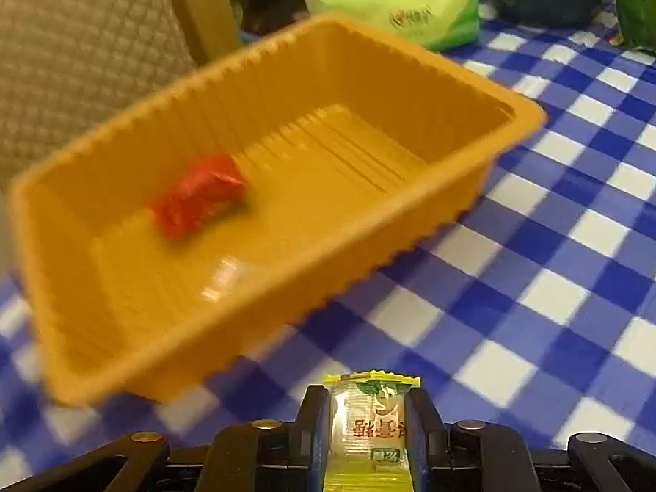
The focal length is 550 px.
Q1. If I put my fingers on the right side of the small yellow candy packet near (x=365, y=452), from the camera's view, are they between the small yellow candy packet near (x=365, y=452) and the red snack near (x=210, y=187)?
A1. no

Q2. Moving straight at a fixed speed, which of the small yellow candy packet near (x=365, y=452) or the red snack near (x=210, y=187) would take the camera more seconds to touch?
A2. the red snack

Q3. Would a person facing the camera see the red snack near (x=210, y=187) to the right of the small yellow candy packet near (x=365, y=452)?
A3. yes

Q4. If you could just squeeze the orange tray near (x=361, y=140) through an opening, would the red snack near (x=210, y=187) make it through that same opening?
A4. yes

Q5. Is the sign of range_to(the small yellow candy packet near (x=365, y=452)) minus range_to(the red snack near (x=210, y=187)) negative or positive?
A5. negative

Q6. If each had a box made to fit it snugly and you swapped their boxes, which would not fit in its new box, the orange tray near (x=361, y=140) or the red snack near (x=210, y=187)?
A6. the orange tray

